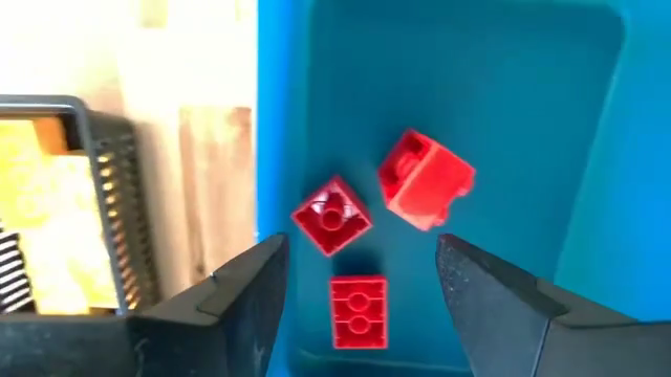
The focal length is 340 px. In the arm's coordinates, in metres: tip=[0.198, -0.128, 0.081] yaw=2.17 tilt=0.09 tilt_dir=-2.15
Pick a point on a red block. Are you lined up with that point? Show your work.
Red block: at (425, 176)
Going straight down, the gripper lands at: (361, 181)
Gap right in the image ≈ 0.023 m
Gap up in the image ≈ 0.018 m
Image right, in the arm's axes = (cos(yaw), sin(yaw)) = (cos(2.17), sin(2.17)) = (-0.564, 0.826)
Image up, in the arm's axes = (-sin(yaw), cos(yaw)) = (-0.826, -0.564)
Move = gap right × image right + gap up × image up = 0.023 × (-0.564, 0.826) + 0.018 × (-0.826, -0.564) = (-0.028, 0.009) m
Target = tip + move = (0.198, -0.128) + (-0.028, 0.009) = (0.170, -0.119) m
Distance to move = √((-0.028)² + 0.009²) = 0.029 m
Lined up (within 0.02 m)? 0.029 ≥ 0.02, so no
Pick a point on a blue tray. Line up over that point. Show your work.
Blue tray: at (527, 80)
Going straight down, the gripper lands at: (361, 181)
Gap right in the image ≈ 0.090 m
Gap up in the image ≈ 0.057 m
Image right, in the arm's axes = (cos(yaw), sin(yaw)) = (cos(2.17), sin(2.17)) = (-0.564, 0.826)
Image up, in the arm's axes = (-sin(yaw), cos(yaw)) = (-0.826, -0.564)
Move = gap right × image right + gap up × image up = 0.090 × (-0.564, 0.826) + 0.057 × (-0.826, -0.564) = (-0.098, 0.042) m
Target = tip + move = (0.198, -0.128) + (-0.098, 0.042) = (0.100, -0.086) m
Distance to move = √((-0.098)² + 0.042²) = 0.107 m
Lined up to begin with (within 0.02 m)? 0.107 ≥ 0.02, so no
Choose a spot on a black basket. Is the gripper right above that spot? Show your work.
Black basket: at (99, 132)
Going straight down, the gripper lands at: (361, 181)
Gap right in the image ≈ -0.124 m
Gap up in the image ≈ 0.033 m
Image right, in the arm's axes = (cos(yaw), sin(yaw)) = (cos(2.17), sin(2.17)) = (-0.564, 0.826)
Image up, in the arm's axes = (-sin(yaw), cos(yaw)) = (-0.826, -0.564)
Move = gap right × image right + gap up × image up = -0.124 × (-0.564, 0.826) + 0.033 × (-0.826, -0.564) = (0.043, -0.121) m
Target = tip + move = (0.198, -0.128) + (0.043, -0.121) = (0.241, -0.249) m
Distance to move = √(0.043² + (-0.121)²) = 0.128 m
Lined up (within 0.02 m)? 0.128 ≥ 0.02, so no
